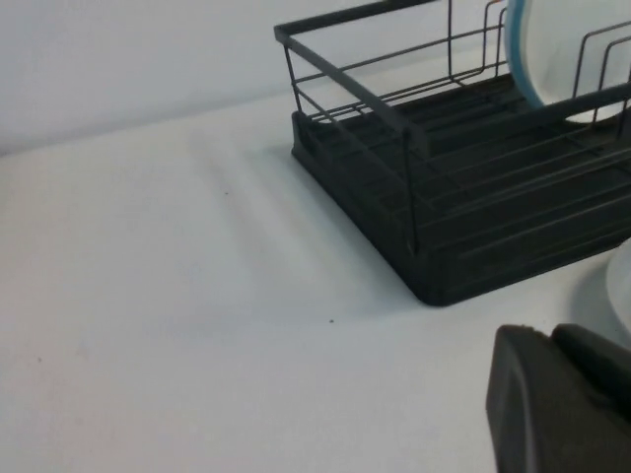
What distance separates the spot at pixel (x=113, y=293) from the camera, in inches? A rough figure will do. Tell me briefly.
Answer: From the lens, the spot at pixel (x=113, y=293) is about 19 in away.
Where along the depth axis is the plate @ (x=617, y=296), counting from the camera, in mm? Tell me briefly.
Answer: From the lens, the plate @ (x=617, y=296) is about 386 mm away.
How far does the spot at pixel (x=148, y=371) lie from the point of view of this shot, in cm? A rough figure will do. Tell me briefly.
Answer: The distance between the lens and the spot at pixel (x=148, y=371) is 40 cm.
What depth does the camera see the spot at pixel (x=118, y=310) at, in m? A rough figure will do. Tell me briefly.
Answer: The estimated depth of the spot at pixel (x=118, y=310) from the camera is 0.45 m.
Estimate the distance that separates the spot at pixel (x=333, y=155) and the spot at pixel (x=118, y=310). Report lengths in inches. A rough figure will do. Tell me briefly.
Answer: distance from the spot at pixel (x=333, y=155) to the spot at pixel (x=118, y=310) is roughly 9 in
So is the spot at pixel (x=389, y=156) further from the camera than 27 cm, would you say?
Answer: yes
